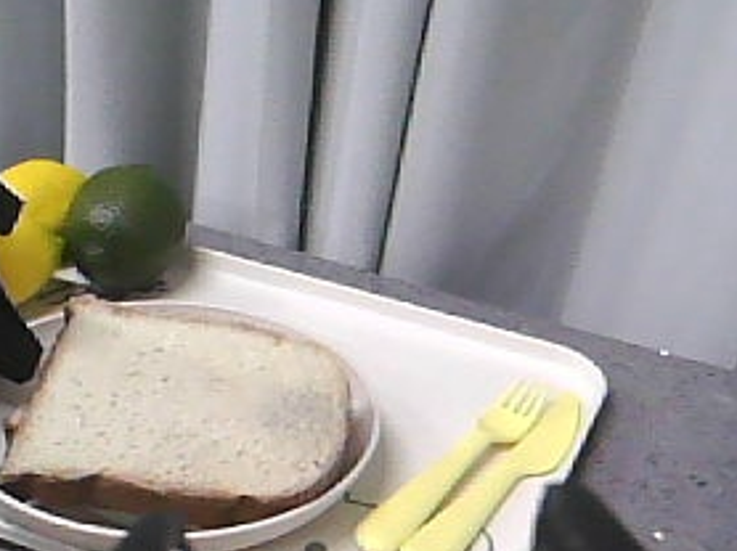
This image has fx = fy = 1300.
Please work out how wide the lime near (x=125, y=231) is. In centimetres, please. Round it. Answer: about 6 cm
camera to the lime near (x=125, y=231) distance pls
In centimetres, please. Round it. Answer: about 71 cm
